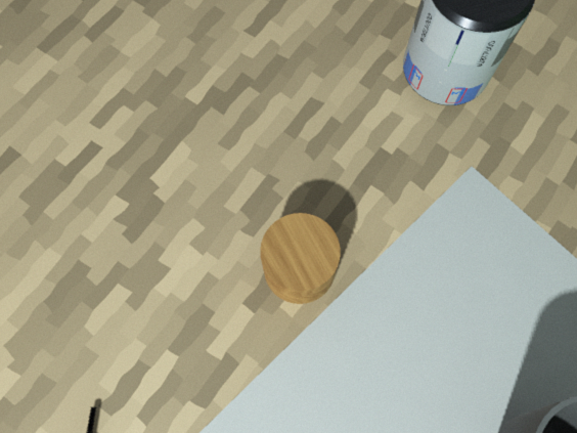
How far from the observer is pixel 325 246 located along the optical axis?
0.408 metres

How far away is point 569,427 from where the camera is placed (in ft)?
1.295

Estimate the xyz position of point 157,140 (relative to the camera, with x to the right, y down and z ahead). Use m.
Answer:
(-0.107, -0.061, 0.489)

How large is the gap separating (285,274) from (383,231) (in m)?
0.101

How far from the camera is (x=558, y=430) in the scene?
411mm

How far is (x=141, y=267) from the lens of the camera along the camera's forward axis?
0.457 metres

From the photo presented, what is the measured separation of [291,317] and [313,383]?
0.161 feet

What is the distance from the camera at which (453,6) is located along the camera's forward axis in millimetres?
397

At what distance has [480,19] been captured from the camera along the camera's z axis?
0.393 metres

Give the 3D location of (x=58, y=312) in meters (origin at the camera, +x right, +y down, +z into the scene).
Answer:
(-0.169, 0.071, 0.448)

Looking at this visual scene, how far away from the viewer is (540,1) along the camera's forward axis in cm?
52.7

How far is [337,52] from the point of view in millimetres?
513
